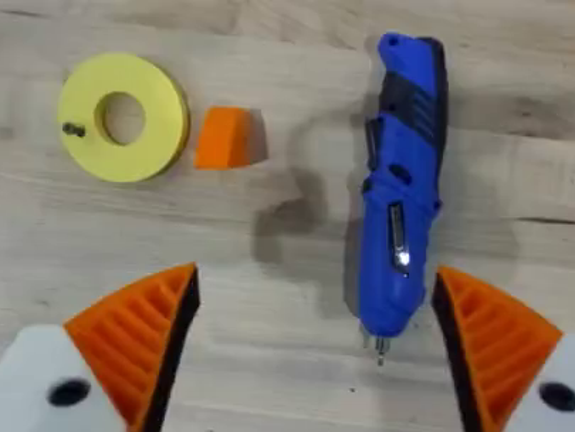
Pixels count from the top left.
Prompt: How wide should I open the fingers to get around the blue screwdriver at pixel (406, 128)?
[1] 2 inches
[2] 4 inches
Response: [1]

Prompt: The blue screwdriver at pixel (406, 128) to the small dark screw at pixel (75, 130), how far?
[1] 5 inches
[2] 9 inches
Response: [2]

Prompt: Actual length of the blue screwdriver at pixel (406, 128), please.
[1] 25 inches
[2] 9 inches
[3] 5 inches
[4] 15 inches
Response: [2]

